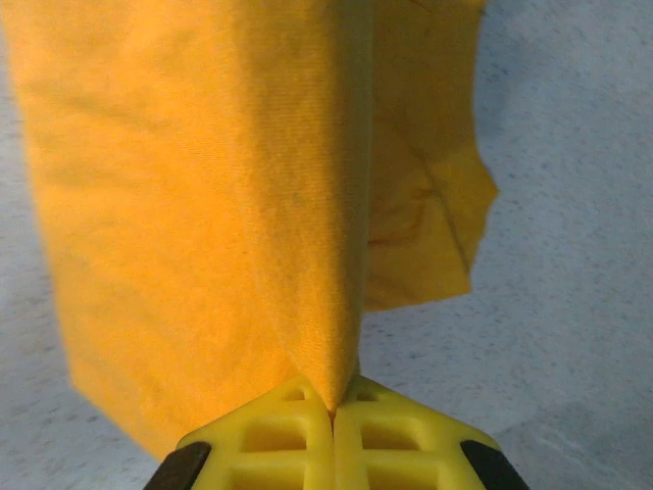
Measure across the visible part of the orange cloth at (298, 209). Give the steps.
Actual span: about 26.7 cm
Edge pixels: (43, 231), (493, 194)
Span in the image = sqrt((493 - 43)^2 + (231 - 194)^2) = 452 px
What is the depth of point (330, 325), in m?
0.08
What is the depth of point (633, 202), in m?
0.34
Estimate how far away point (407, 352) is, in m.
0.28
